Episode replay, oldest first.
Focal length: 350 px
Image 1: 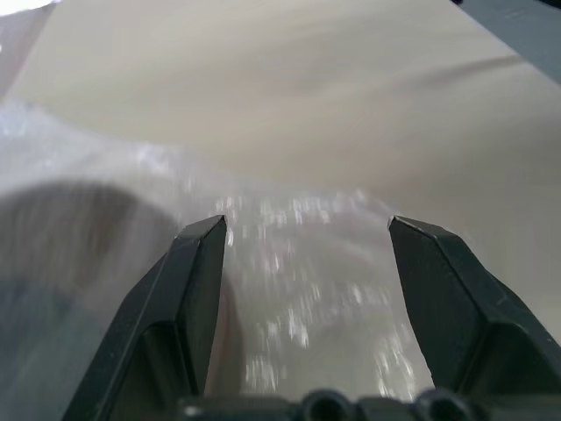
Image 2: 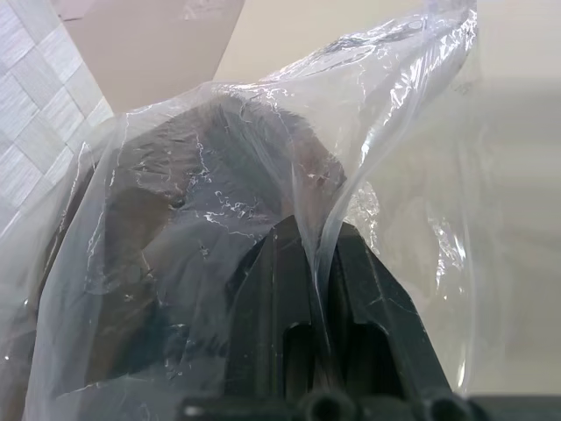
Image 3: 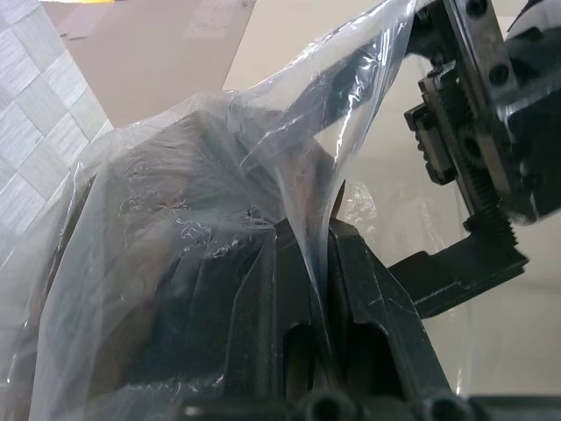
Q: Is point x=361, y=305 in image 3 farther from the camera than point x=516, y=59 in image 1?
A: No
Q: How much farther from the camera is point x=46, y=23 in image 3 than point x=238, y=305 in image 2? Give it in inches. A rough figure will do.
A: 6 inches
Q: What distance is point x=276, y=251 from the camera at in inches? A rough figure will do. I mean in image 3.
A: 3 inches
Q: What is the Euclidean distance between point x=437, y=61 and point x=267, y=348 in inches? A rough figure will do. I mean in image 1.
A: 8 inches
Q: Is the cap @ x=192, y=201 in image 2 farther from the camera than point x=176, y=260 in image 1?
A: Yes
